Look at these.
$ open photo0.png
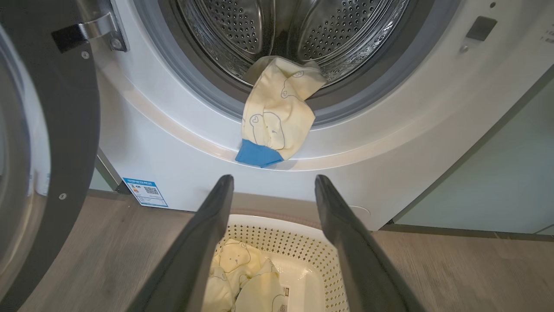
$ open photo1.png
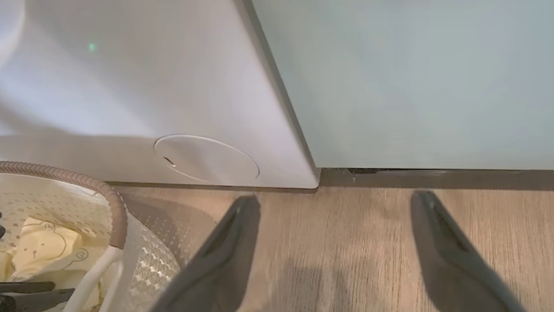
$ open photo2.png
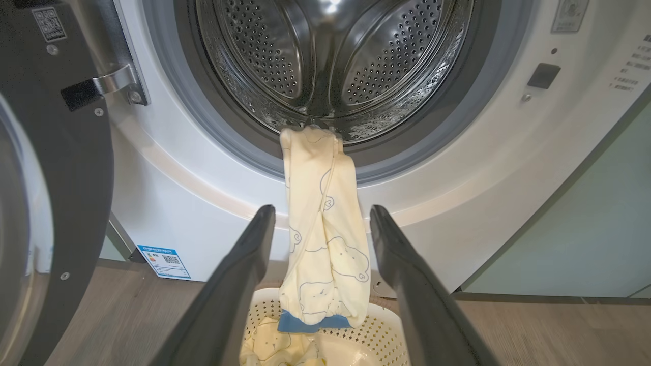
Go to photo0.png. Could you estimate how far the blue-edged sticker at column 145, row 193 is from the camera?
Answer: Roughly 0.469 metres.
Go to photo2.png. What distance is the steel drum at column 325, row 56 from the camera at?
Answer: Roughly 0.298 metres.
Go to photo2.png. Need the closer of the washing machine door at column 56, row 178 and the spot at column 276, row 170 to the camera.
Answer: The washing machine door at column 56, row 178.
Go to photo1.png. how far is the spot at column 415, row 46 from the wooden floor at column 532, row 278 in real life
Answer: Roughly 0.287 metres.
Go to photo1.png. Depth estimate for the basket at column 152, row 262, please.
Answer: Roughly 0.374 metres.
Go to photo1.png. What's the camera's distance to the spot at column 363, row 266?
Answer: Roughly 0.389 metres.
